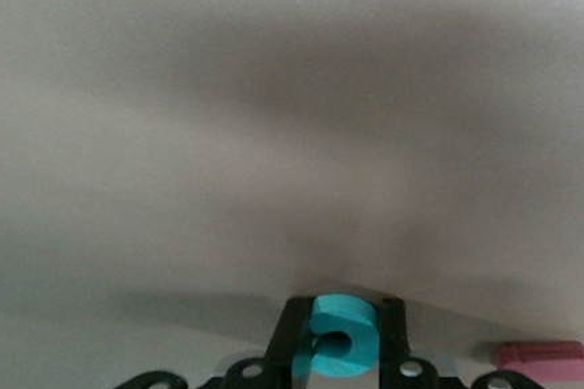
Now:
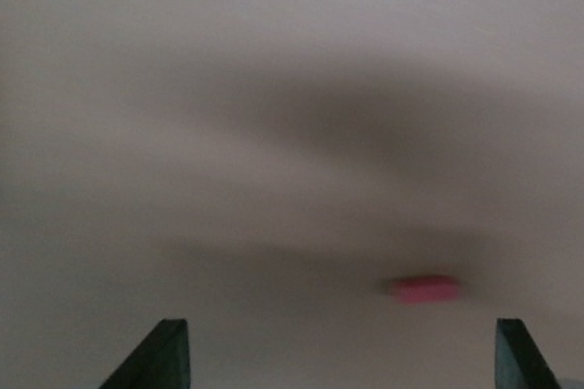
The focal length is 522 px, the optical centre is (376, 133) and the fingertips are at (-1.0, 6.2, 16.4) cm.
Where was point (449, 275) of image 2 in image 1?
[574, 341]
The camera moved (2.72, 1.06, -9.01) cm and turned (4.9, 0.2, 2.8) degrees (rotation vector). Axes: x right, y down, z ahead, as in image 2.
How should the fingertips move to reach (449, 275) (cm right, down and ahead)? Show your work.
Same point in image 1: (574, 341)
Lens distortion: small
Without the rotation = (574, 341) rotated by (-4.9, -0.2, -2.8) degrees = (591, 384)
Parallax in x = 591 - 449 = 142 px
Pixels from centre = 591 - 376 = 215 px
Depth = (focal length × move right - pixels from centre × move ahead) / parallax = (522 × 2.72 - 215 × (-9.01)) / 142 = (1419.84 - (-1937.15)) / 142 = 3356.99 / 142 = 23.6 cm
Right of the camera = (x - centre x) × depth / focal length = (449 - 376) × 23.6 / 522 = 3.3 cm
Down from the camera = (y - centre y) × depth / focal length = (275 - 133) × 23.6 / 522 = 6.4 cm
Offset = (right, down, depth) - fingertips = (3.3, 6.4, 23.6) - (-1.0, 6.2, 16.4) = (4.3, 0.2, 7.2) cm
Between the fingers? no
